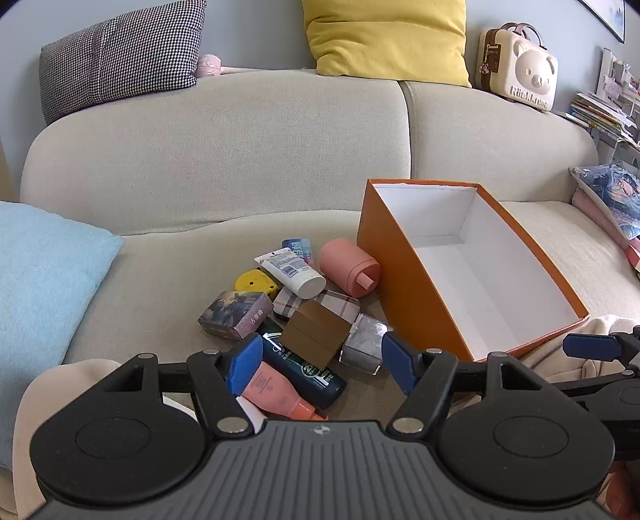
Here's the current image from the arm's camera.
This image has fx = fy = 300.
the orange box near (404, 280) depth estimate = 32.8 centimetres.
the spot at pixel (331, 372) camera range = 30.7 centimetres.
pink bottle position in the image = (276, 390)
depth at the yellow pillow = 51.2 centimetres.
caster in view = No.
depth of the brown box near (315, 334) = 30.8 centimetres.
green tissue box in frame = No.
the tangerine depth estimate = Tangerine not found.
